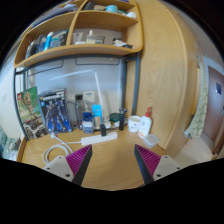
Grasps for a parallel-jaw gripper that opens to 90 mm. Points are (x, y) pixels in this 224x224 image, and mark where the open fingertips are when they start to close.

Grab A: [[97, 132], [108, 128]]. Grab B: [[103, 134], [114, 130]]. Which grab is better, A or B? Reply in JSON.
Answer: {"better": "A", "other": "misses"}

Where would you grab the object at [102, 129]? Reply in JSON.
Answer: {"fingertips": [[98, 131], [107, 129]]}

